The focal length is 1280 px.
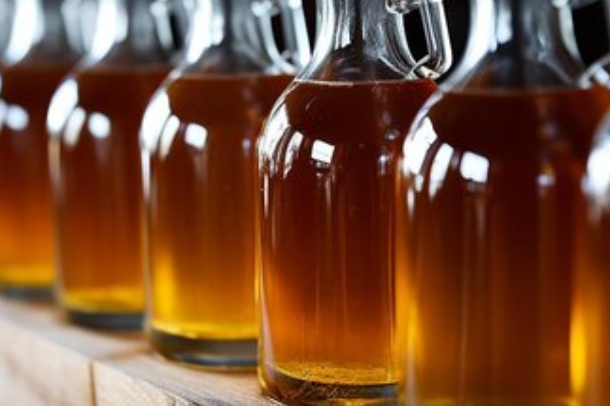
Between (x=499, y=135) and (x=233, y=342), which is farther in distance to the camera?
(x=233, y=342)

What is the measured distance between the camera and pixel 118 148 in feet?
2.13

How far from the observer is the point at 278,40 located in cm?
76

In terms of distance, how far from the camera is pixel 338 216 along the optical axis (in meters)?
0.50

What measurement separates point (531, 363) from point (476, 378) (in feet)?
0.06

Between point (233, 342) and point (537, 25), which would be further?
point (233, 342)

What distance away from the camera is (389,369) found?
511mm

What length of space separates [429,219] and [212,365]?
0.58 ft

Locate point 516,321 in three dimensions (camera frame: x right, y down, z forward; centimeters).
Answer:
(7, 4, 43)

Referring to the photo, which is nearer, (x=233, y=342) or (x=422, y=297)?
(x=422, y=297)

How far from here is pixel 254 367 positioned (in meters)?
0.58

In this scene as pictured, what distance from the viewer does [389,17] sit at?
52 cm

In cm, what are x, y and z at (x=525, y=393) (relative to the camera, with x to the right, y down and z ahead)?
(8, 6, 44)

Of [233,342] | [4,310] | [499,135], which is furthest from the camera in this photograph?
[4,310]

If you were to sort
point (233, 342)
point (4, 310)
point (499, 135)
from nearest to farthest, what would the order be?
point (499, 135)
point (233, 342)
point (4, 310)

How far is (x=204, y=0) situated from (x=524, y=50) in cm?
19

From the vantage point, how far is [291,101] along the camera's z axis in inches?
20.2

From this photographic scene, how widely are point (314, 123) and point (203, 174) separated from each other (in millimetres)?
89

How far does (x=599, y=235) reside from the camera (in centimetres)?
39

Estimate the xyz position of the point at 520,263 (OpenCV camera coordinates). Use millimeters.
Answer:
(72, 20, 431)

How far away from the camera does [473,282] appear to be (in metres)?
0.44

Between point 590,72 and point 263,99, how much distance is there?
17 centimetres

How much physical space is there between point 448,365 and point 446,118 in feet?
0.28
